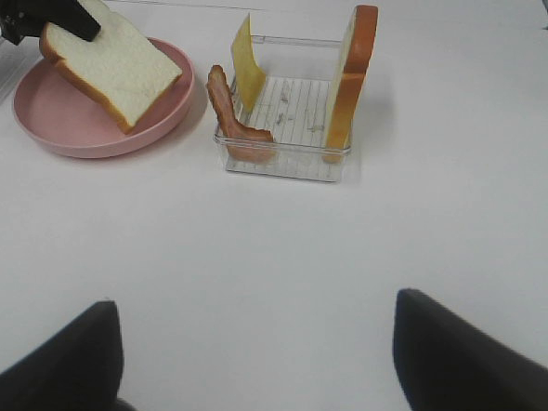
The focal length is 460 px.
How far laterally do the gripper fingers have to travel to be aligned with the orange crust near (47, 51)?
a. 196 millimeters right
b. 196 millimeters left
Answer: b
For alignment with the orange crust near (47, 51), how much vertical motion in the tool frame does the gripper need?
a. 49 millimeters up
b. 49 millimeters down
Answer: a
What's the camera's distance to the orange crust near (47, 51)?
a. 1367 millimeters
b. 672 millimeters
c. 959 millimeters
d. 472 millimeters
Answer: d
